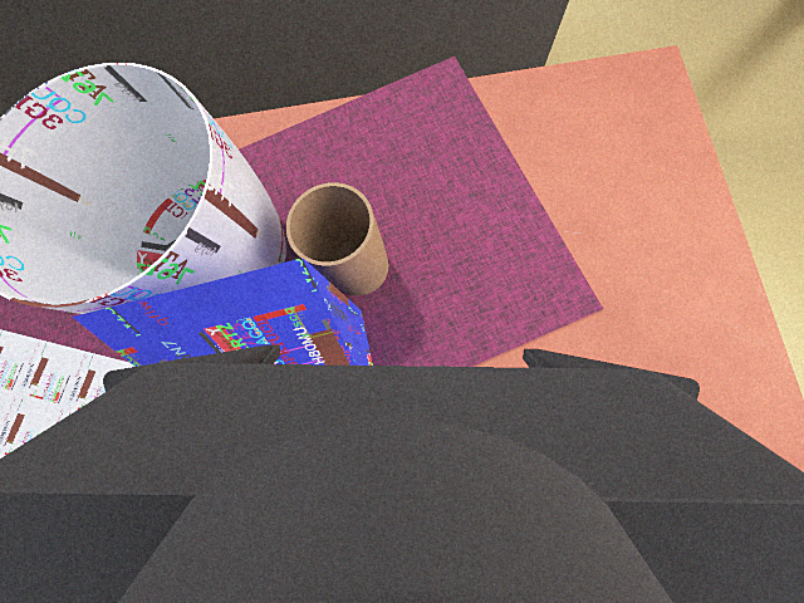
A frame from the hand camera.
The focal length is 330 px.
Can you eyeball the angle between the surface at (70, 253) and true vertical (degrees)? 5°
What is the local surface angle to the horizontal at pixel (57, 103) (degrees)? 90°
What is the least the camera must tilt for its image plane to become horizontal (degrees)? 13°
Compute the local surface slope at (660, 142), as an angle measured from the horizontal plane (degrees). 0°
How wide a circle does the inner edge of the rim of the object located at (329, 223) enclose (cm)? 6.4 cm
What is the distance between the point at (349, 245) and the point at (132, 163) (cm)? 22.5 cm
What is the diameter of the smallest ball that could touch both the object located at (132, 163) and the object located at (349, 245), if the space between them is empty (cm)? 3.3 cm
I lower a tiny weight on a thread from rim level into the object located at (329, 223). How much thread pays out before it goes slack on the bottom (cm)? 10.7 cm
